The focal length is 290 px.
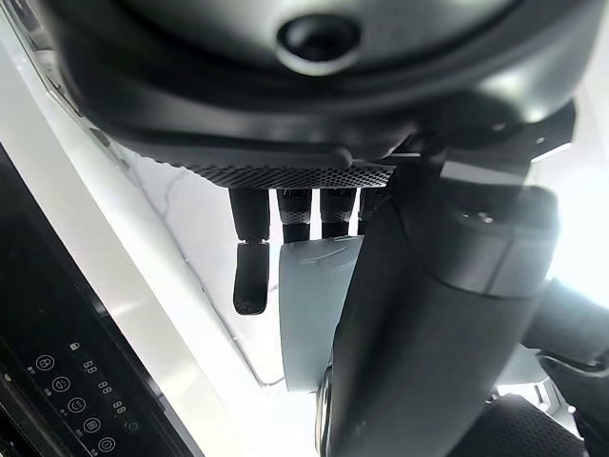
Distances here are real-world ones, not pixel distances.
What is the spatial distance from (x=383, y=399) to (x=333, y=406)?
0.021 meters

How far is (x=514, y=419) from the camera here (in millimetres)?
129

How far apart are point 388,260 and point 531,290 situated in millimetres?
26

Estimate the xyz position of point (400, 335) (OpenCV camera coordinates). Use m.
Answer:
(0.018, 0.021, 0.062)

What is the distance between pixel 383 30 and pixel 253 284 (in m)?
0.129

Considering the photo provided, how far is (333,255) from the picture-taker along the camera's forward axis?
12.8 centimetres

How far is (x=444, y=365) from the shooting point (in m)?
0.061

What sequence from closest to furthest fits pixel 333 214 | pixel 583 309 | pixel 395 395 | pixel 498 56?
pixel 498 56
pixel 395 395
pixel 583 309
pixel 333 214

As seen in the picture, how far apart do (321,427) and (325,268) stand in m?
0.059

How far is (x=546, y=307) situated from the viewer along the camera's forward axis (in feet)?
0.323

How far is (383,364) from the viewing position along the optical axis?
6.6 cm

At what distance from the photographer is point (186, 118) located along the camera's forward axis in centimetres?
5.0

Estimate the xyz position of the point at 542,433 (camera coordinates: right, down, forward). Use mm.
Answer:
(97, 84, 123)

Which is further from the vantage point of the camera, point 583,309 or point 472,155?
point 583,309

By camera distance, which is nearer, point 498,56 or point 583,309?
point 498,56

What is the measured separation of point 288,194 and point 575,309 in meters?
0.127

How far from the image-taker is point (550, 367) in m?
0.107

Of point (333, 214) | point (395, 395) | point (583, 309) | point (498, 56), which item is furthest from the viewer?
point (333, 214)

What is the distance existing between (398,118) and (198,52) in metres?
0.034

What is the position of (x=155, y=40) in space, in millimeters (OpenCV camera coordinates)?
(-24, -30, 43)

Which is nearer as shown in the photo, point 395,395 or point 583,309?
point 395,395

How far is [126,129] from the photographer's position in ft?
0.173

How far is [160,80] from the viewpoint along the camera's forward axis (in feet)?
0.154
